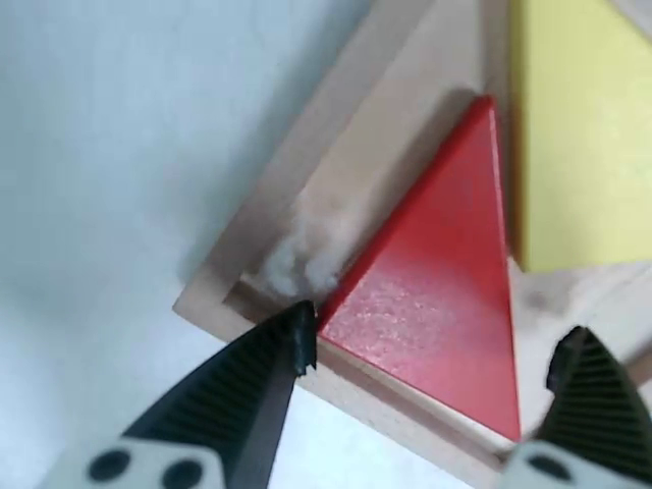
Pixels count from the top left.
the spot at (494, 361) depth (from camera) (centimeters)	13.5
spatial distance the spot at (494, 361) to the spot at (99, 223) (centimeters)	11.9
depth reading for the spot at (418, 385) (centimeters)	13.8
depth order the spot at (46, 451) vs the spot at (518, 396) - farther	spot at (46, 451)
the spot at (351, 104) depth (centimeters)	10.8
viewer distance to the spot at (99, 223) (centimeters)	12.8
